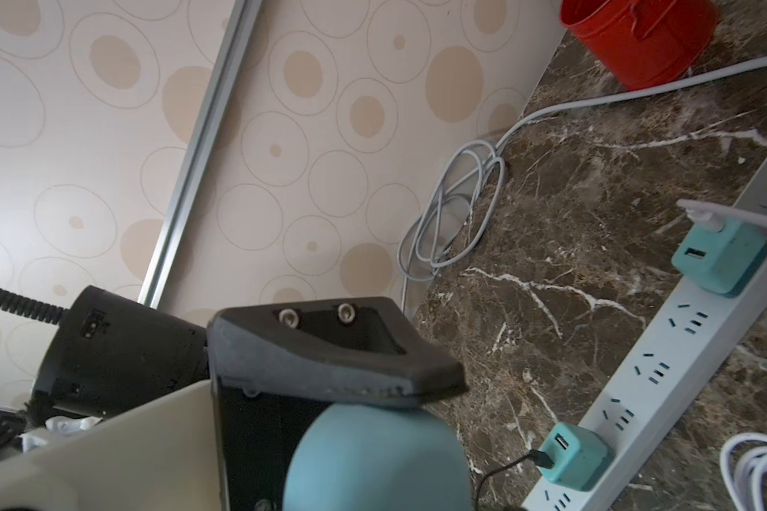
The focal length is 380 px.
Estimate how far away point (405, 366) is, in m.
0.085
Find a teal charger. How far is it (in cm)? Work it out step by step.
Location: (717, 259)
Endpoints: (690, 231), (753, 275)
Apparent size = √((753 - 690)² + (275 - 231)²) = 77 px
Real size ≈ 5.1 cm
Distance from the camera = focal length · real size / apparent size = 380 · 5.1 / 77 = 25.2 cm
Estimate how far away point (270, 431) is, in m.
0.135
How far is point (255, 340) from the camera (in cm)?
11.1
